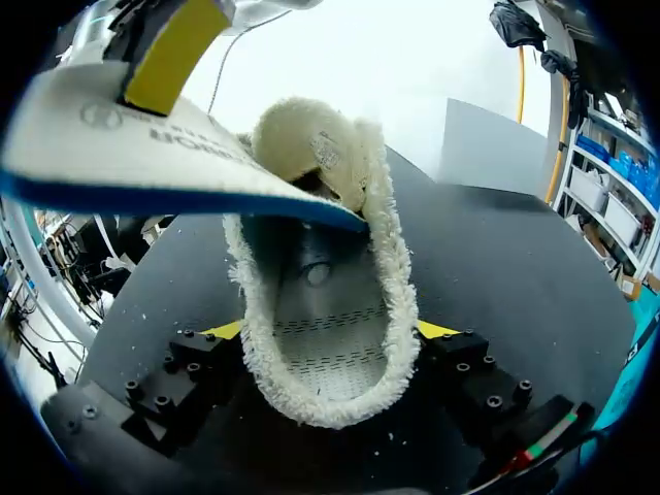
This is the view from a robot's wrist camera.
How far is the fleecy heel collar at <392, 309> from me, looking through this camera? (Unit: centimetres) 7.5 centimeters
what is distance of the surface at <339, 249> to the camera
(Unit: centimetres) 15.9 centimeters
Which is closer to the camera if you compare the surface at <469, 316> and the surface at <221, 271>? The surface at <469, 316>
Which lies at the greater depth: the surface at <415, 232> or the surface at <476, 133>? The surface at <476, 133>
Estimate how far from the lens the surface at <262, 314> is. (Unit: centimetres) 7.3 centimeters
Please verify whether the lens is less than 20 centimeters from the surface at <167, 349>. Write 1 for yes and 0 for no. 1
